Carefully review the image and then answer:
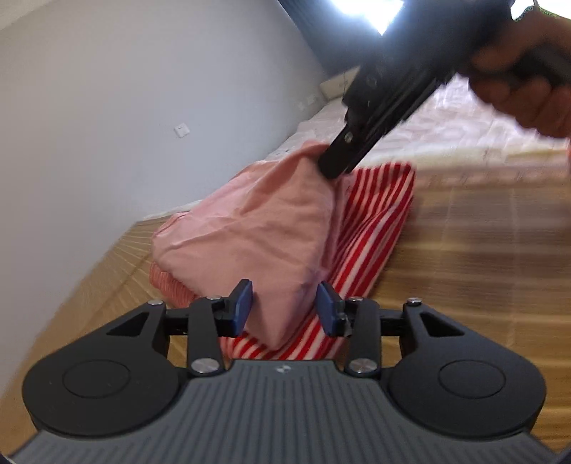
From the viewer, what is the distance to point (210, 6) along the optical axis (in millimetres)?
1780

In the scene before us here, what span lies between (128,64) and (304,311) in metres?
2.018

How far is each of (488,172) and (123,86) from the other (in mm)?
1937

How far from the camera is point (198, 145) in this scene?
1735 millimetres

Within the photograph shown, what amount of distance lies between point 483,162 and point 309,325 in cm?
23.8

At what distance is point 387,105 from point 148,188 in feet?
5.375

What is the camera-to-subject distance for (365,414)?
44 mm

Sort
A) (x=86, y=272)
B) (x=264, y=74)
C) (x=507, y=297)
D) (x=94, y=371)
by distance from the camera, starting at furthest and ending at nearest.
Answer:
(x=264, y=74)
(x=86, y=272)
(x=507, y=297)
(x=94, y=371)

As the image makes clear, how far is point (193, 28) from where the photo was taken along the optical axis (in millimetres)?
1679

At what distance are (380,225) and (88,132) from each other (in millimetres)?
1720

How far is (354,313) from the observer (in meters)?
0.102

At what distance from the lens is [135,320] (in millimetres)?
80

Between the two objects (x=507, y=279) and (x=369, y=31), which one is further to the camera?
(x=369, y=31)

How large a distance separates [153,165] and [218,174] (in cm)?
48.3

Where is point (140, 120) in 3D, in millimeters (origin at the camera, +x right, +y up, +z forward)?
(-955, 703, 1440)

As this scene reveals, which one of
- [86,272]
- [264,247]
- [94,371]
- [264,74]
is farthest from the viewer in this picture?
[264,74]

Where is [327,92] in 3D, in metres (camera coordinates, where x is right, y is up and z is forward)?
(0.458, 1.540, 2.720)

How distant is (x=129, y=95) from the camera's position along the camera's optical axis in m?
1.376

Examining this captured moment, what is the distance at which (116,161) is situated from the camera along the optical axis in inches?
52.49

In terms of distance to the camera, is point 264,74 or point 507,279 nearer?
point 507,279

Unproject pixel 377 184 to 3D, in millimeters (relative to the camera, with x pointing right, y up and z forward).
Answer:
(83, 41, 231)

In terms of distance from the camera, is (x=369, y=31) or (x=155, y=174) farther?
(x=369, y=31)

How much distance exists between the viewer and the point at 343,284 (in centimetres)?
17.5
